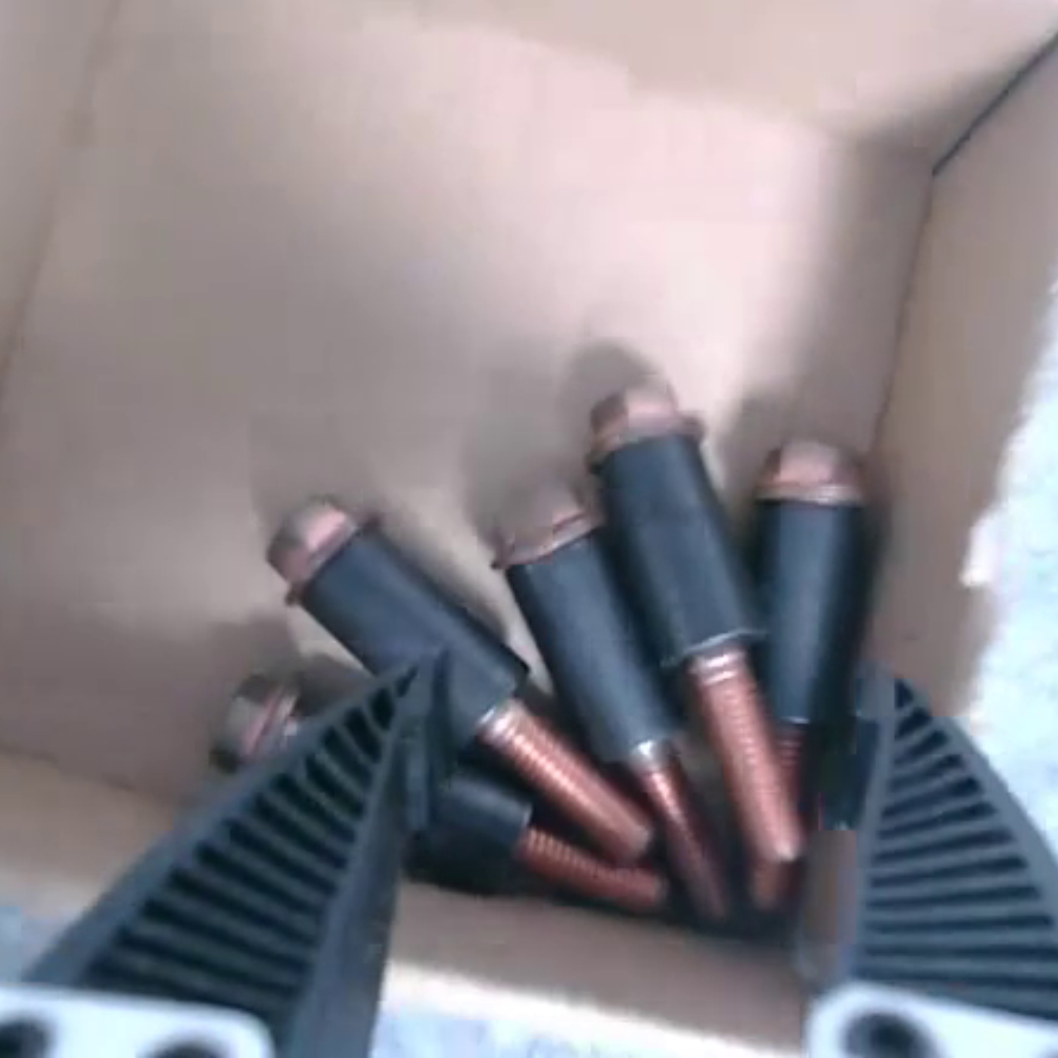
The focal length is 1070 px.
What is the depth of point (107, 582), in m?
0.181
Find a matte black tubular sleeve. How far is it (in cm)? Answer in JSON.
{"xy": [670, 534], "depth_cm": 16.6}
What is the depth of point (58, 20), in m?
0.166
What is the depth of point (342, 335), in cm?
18.8
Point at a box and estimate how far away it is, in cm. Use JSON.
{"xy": [247, 214], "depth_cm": 18.9}
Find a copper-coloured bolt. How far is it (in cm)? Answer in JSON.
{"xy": [511, 731], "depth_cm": 16.7}
